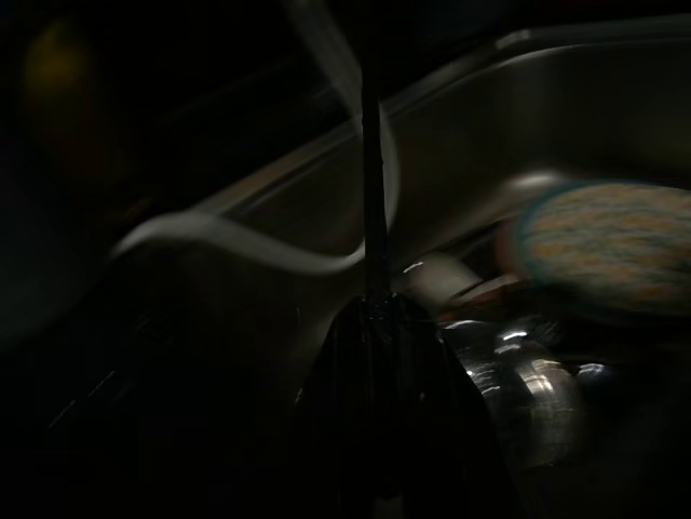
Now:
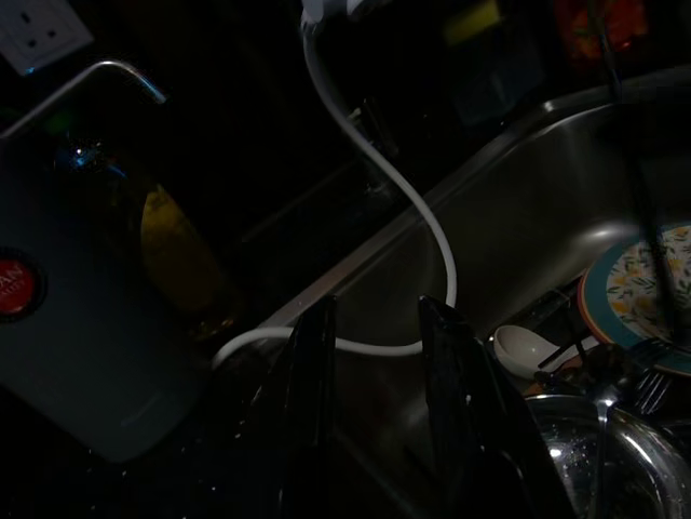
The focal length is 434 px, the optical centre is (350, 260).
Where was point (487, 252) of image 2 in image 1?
[425, 179]
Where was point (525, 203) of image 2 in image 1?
[470, 136]
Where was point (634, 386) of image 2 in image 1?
[544, 321]
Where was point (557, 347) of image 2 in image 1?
[479, 279]
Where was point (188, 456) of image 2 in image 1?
[75, 350]
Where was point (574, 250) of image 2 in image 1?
[504, 192]
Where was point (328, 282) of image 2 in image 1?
[258, 183]
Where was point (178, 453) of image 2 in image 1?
[63, 346]
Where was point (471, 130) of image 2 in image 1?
[430, 47]
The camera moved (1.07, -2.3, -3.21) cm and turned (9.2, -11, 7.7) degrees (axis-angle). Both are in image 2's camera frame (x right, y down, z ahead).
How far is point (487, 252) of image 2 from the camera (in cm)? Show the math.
Match in image 1: (425, 179)
Lens distortion: small
With the camera's turn undone = (425, 179) rotated by (-9.2, 11, -7.7) degrees = (505, 232)
Shift in y = 232 - 252 = -20 px
Pixels from centre = 232 - 260 = -28 px
Depth = (focal length · move down - pixels from centre · move ahead) / shift = (434 · (-2.3) - (-28) · (-3.21)) / (-20) = (-998.2 - 89.88) / (-20) = -1088.08 / (-20) = 54.4 cm
